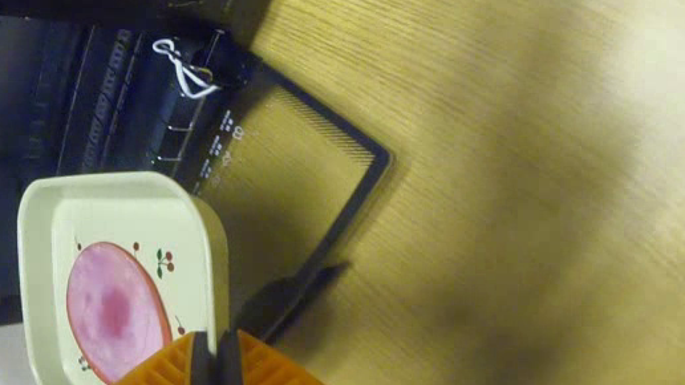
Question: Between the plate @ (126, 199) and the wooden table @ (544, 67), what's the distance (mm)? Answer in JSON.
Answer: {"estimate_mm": 196}

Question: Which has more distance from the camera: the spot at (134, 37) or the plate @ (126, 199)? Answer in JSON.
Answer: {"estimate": "spot at (134, 37)"}

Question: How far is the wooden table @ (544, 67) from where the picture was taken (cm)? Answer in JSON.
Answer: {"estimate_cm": 16.8}

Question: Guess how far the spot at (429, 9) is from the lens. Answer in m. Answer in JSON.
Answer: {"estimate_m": 0.192}

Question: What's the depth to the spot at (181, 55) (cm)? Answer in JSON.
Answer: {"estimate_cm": 22.1}

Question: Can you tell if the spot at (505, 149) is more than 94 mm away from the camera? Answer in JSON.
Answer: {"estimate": true}

